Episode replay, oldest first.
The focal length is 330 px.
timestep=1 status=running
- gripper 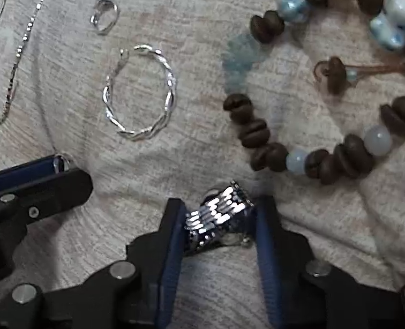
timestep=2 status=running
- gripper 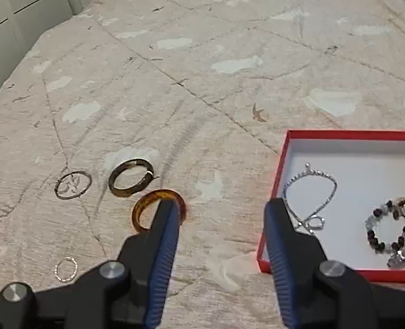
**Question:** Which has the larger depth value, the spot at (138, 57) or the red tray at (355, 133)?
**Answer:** The spot at (138, 57)

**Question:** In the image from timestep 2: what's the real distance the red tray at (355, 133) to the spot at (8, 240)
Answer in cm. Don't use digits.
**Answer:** Fifty-six centimetres

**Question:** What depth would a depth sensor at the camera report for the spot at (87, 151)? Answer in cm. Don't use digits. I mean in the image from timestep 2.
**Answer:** Fifty-nine centimetres

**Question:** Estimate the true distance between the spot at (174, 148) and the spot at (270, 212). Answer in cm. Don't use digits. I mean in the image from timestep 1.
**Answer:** Four centimetres

